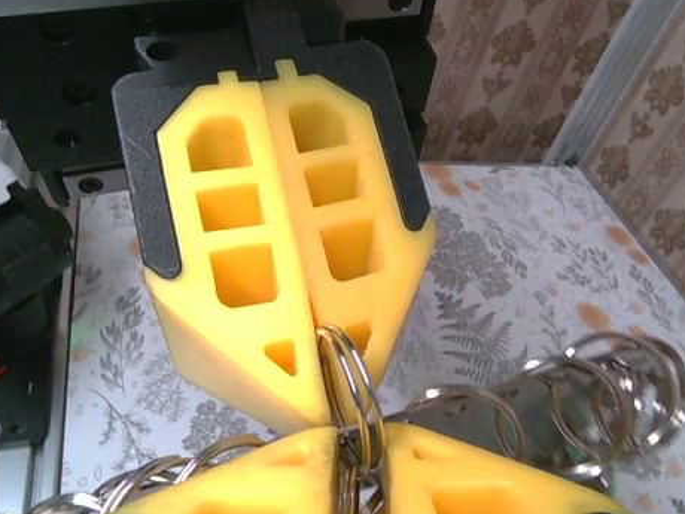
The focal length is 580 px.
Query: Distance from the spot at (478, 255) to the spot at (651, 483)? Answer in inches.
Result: 11.5 in
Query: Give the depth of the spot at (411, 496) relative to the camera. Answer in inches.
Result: 2.7 in
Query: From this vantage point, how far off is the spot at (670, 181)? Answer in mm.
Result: 789 mm
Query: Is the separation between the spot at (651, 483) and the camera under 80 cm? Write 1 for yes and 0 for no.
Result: 1
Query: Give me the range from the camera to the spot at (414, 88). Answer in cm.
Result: 15.2 cm
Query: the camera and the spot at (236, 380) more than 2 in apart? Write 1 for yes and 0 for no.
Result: 1
